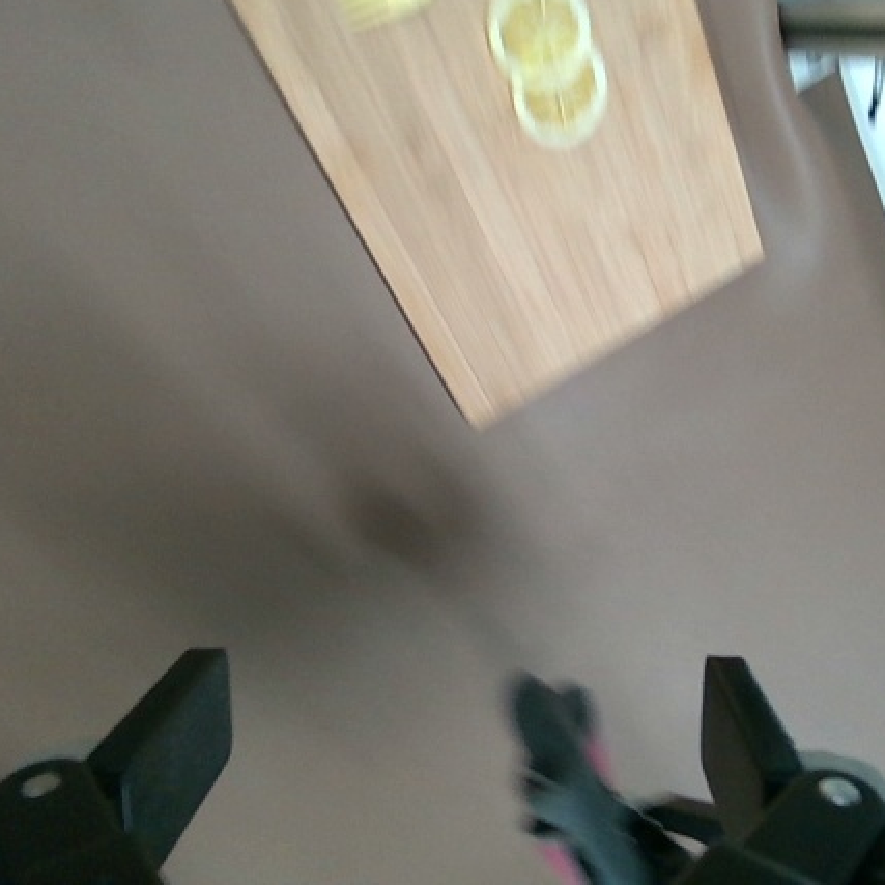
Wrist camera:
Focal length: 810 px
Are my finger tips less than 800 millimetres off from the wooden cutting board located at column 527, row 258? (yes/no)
yes

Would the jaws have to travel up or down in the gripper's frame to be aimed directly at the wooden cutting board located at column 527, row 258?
up

